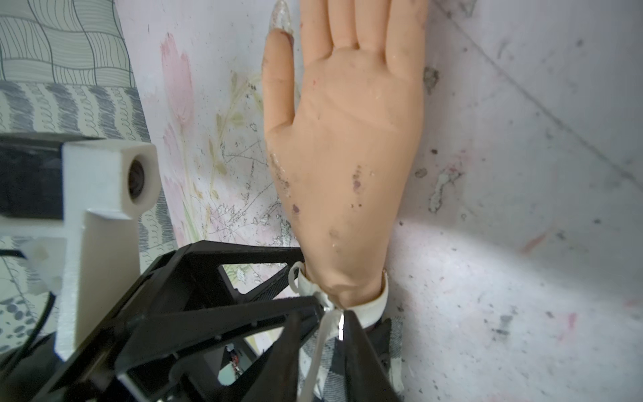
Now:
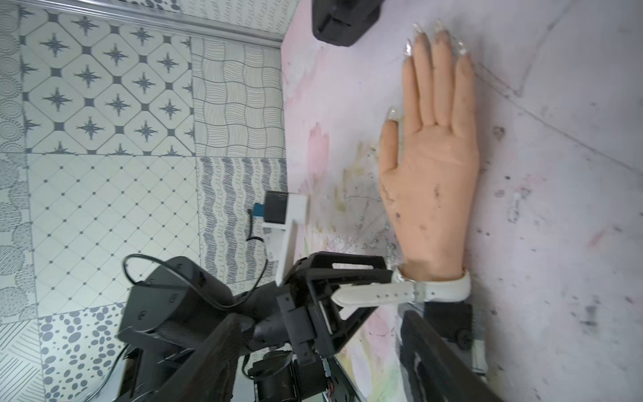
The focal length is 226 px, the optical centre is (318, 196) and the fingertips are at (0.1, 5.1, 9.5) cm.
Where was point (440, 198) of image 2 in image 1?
[361, 191]
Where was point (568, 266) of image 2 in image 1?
[491, 272]
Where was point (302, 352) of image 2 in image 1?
out of view
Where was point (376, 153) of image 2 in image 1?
[259, 94]
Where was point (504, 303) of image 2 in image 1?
[413, 302]
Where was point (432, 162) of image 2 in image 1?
[348, 123]
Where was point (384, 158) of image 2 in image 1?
[272, 104]
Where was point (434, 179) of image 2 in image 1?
[353, 155]
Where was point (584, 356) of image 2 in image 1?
[488, 360]
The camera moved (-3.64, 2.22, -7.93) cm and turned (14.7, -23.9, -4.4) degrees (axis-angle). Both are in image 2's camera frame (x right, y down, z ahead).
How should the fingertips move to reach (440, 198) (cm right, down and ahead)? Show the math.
Same point in image 1: (361, 191)
Lens distortion: small
Without the rotation = (361, 191) rotated by (-14.7, 23.9, 4.4) degrees = (476, 264)
Disparity in y = 264 - 198 = 66 px
Pixels from centre = 264 - 196 = 68 px
Depth = (focal length * move down - pixels from centre * move ahead) / disparity = (226 * 2.22 - 68 * (-7.93)) / 66 = (501.72 - (-539.24)) / 66 = 1040.96 / 66 = 15.8 cm
Right of the camera = (x - centre x) * depth / focal length = (440 - 318) * 15.8 / 226 = 8.5 cm
Down from the camera = (y - centre y) * depth / focal length = (198 - 196) * 15.8 / 226 = 0.1 cm
From the fingertips = (right, down, depth) - fingertips = (8.5, 0.1, 15.8) - (0.1, 5.1, 9.5) = (8.4, -5.0, 6.3) cm
Between the fingers? no
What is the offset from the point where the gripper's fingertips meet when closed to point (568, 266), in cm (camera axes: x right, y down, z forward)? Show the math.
Same point in image 1: (491, 272)
Lens distortion: small
Without the rotation = (491, 272) rotated by (-14.7, 23.9, 4.4) degrees = (799, 473)
Disparity in x = 799 - 568 = 231 px
Pixels from centre = 799 - 318 = 481 px
Depth = (focal length * move right - pixels from centre * move ahead) / disparity = (226 * (-3.64) - 481 * (-7.93)) / 231 = (-822.64 - (-3814.33)) / 231 = 2991.69 / 231 = 13.0 cm
Right of the camera ~ 14.5 cm
Down from the camera ~ 3.8 cm
From the fingertips = (right, down, depth) - fingertips = (14.5, 3.8, 13.0) - (0.1, 5.1, 9.5) = (14.4, -1.3, 3.5) cm
Between the fingers? no
